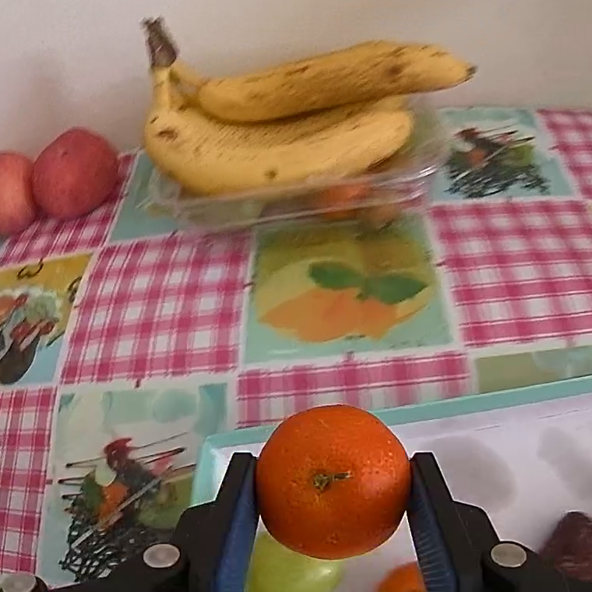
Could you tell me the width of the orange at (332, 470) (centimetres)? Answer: Around 3.6 cm, I'd say.
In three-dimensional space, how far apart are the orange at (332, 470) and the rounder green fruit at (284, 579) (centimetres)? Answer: ~9.3 cm
